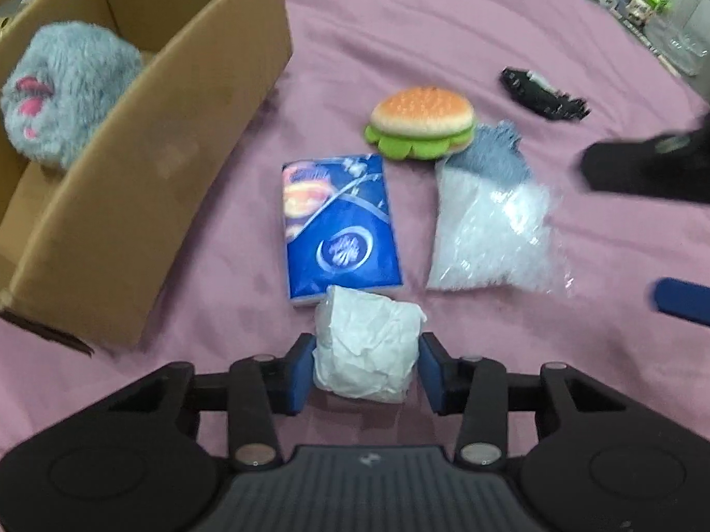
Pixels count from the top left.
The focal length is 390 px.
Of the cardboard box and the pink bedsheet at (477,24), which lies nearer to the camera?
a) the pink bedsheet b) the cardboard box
b)
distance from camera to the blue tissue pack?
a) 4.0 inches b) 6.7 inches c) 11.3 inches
b)
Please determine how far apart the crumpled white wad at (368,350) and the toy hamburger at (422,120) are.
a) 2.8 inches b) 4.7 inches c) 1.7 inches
b)
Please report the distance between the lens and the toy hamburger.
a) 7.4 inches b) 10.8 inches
a)
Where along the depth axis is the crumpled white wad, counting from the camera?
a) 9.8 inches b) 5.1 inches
b)
